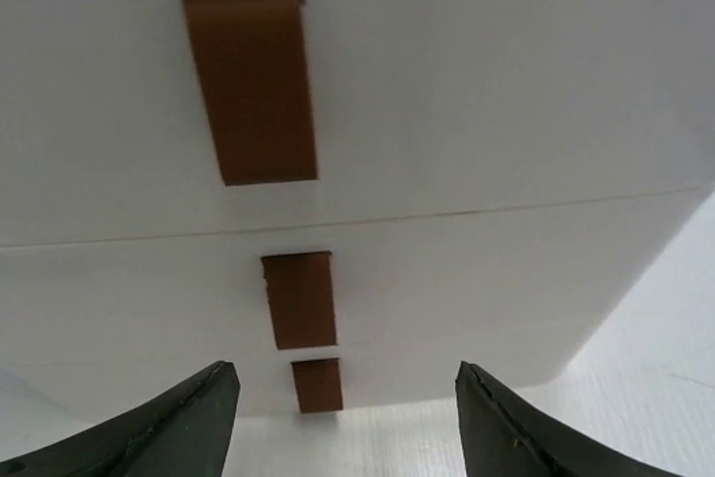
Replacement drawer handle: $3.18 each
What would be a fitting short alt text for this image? Gripper facing white panels with brown patches
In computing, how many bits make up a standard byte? Eight bits
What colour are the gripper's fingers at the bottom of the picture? The gripper's fingers are black.
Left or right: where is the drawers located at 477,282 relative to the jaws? Right
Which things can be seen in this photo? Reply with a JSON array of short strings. ["white panels", "brown rectangular patches", "black gripper fingers", "pale surface"]
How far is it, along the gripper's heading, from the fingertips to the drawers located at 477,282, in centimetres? 4.6 cm
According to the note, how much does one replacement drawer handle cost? One replacement drawer handle costs $3.18.
